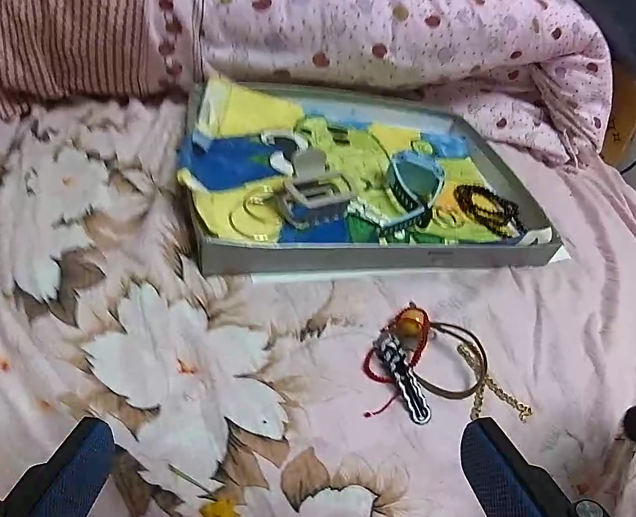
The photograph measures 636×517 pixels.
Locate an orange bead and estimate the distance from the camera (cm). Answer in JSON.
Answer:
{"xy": [411, 321], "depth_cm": 26.7}

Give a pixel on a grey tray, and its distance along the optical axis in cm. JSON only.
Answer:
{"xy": [376, 257], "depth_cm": 30.4}

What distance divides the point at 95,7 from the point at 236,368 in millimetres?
374

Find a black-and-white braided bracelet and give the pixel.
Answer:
(403,382)

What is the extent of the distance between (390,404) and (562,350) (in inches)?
7.11

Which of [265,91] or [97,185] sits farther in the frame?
[265,91]

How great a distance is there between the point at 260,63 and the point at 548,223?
0.345 meters

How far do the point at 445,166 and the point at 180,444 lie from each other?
409 millimetres

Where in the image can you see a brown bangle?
(456,362)

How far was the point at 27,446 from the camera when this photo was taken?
155mm

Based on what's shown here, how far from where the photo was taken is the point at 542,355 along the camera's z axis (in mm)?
296

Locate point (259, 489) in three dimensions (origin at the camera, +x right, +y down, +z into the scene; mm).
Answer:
(-28, 115, 182)

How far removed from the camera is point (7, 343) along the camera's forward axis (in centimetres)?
18.5

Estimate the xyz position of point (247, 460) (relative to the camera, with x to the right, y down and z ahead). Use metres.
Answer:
(-0.036, 0.103, 0.192)

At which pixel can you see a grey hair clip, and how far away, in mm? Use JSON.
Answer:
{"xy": [312, 197], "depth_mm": 320}

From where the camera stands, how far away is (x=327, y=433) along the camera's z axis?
21.4 centimetres

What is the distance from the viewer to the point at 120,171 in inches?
13.25

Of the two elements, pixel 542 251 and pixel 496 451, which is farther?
pixel 542 251

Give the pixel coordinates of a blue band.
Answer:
(413, 180)

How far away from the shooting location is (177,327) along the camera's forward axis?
241mm

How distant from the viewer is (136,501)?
0.157 metres

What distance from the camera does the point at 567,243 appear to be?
1.392ft
